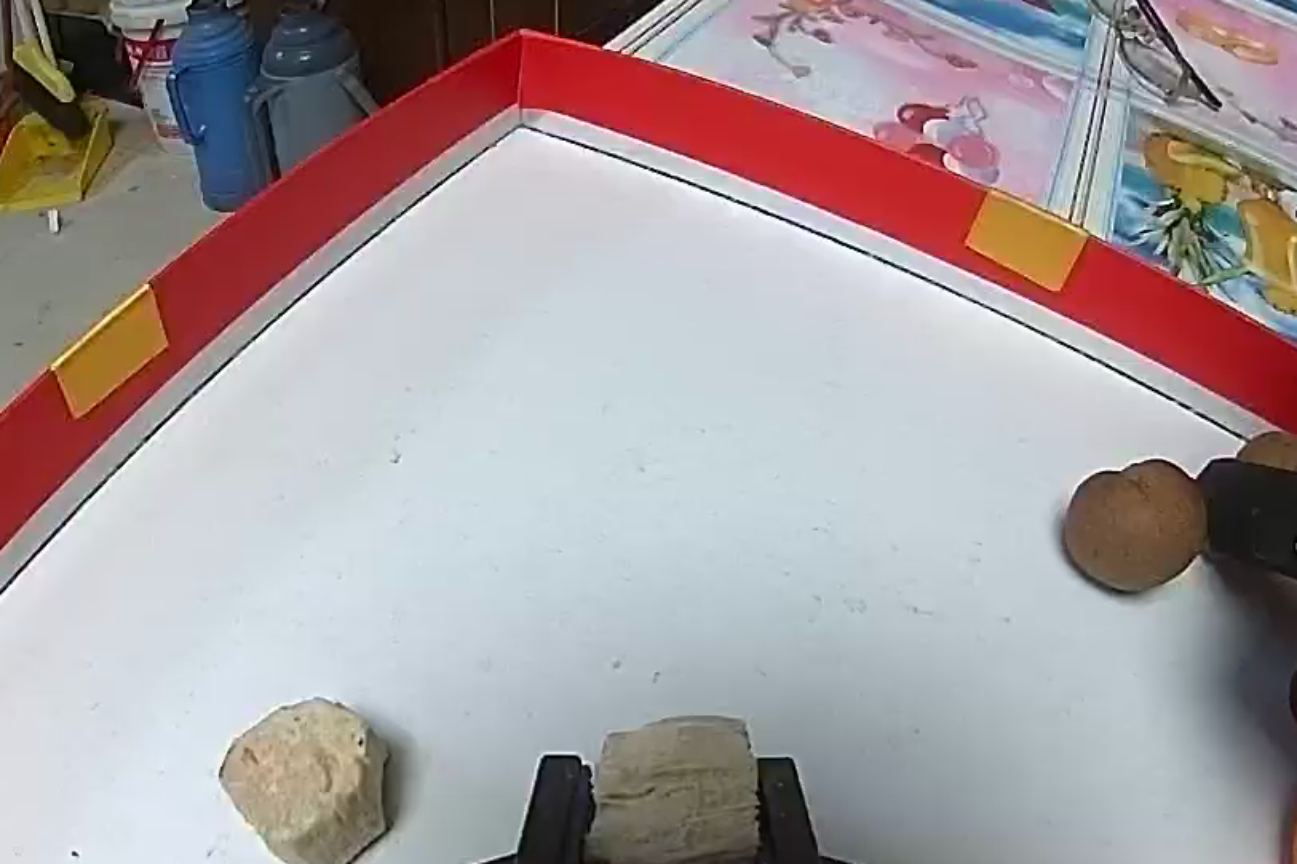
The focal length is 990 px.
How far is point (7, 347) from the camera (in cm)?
123.6
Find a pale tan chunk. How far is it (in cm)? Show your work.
Position in the image: (673, 821)
Edges: (593, 822), (757, 822)
Size in pixels = 757 - 593 = 164 px
Actual size: about 1.7 cm
Depth = focal length * actual size / size in pixels = 990 * 1.7 / 164 = 10.3 cm
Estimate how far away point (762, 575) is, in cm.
16.0
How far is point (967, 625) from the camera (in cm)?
15.8
